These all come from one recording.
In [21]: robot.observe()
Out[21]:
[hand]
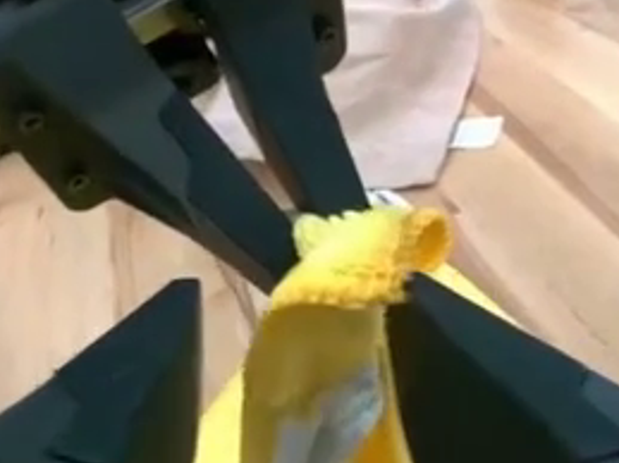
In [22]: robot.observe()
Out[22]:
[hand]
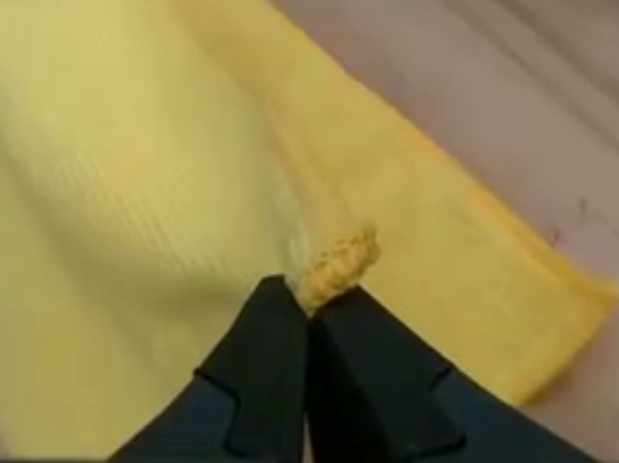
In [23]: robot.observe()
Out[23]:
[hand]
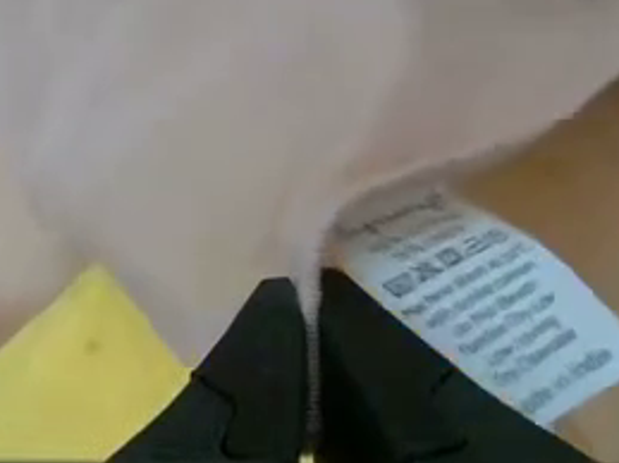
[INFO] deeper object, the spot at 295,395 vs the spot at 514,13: The spot at 514,13
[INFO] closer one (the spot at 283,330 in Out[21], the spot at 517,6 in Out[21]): The spot at 283,330 in Out[21]
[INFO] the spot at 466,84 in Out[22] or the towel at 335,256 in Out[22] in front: The towel at 335,256 in Out[22]
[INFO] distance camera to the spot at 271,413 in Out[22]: 0.066 meters
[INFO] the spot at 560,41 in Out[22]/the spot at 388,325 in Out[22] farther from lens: The spot at 560,41 in Out[22]
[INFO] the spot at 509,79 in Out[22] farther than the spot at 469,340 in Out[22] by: 0.050 meters
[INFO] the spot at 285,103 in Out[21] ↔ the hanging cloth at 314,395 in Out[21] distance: 0.058 meters
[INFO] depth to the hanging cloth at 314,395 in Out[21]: 0.112 meters
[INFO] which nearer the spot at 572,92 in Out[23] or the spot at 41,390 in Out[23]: The spot at 572,92 in Out[23]
